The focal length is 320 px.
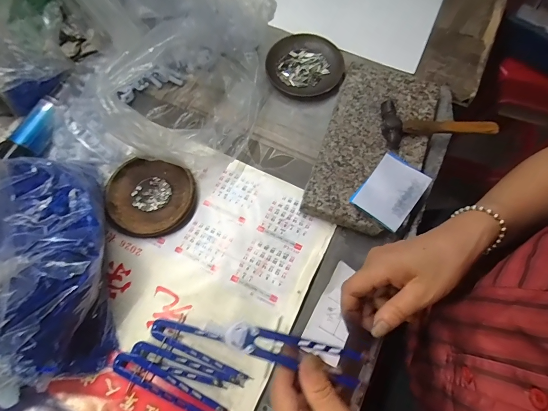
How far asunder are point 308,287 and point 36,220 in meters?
0.30

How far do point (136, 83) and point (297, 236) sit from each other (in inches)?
13.10

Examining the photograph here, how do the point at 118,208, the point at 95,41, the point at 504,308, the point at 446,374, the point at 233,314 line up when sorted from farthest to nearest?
the point at 95,41 → the point at 118,208 → the point at 233,314 → the point at 446,374 → the point at 504,308

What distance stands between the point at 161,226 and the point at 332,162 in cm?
23.5

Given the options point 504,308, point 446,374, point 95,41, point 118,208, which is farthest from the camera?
point 95,41

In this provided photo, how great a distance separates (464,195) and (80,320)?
3.562ft

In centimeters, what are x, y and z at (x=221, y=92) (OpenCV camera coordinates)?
(-7.9, -17.1, 48.8)

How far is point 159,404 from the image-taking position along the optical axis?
0.35m

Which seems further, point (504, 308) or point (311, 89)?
point (311, 89)

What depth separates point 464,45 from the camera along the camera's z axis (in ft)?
1.78

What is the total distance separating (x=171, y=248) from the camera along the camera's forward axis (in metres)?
0.41

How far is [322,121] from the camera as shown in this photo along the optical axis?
469mm

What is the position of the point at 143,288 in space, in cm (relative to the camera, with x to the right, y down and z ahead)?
(-16.1, 10.3, 39.7)

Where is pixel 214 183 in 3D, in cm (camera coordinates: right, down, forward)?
(-8.2, -3.1, 44.3)

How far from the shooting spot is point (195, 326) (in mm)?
378

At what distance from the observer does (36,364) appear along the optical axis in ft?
0.99

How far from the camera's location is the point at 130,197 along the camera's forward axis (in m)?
0.43

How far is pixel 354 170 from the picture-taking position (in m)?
0.42

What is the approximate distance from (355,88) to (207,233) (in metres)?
0.29

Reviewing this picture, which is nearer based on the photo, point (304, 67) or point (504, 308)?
point (504, 308)

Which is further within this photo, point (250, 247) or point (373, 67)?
point (373, 67)

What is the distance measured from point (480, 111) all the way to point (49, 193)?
0.86 meters

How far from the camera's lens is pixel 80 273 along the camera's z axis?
31.3cm
